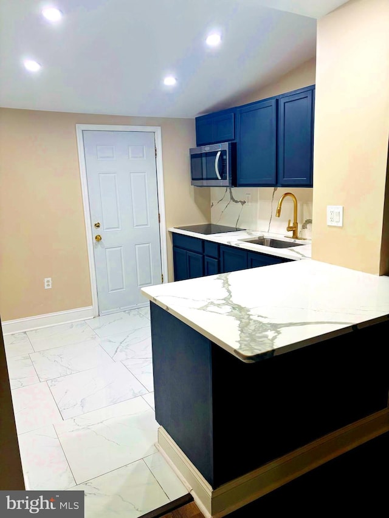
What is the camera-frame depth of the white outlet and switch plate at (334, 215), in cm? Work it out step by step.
Edges: (334, 205), (334, 226)
Actual span parallel to the image plane ≈ 12.5 cm
Span in the image = 226 − 205 = 21 px
Focal length ≈ 390 px
Distance = focal length × actual span / span in the image = 390 × 12.5 / 21 = 232.1 cm
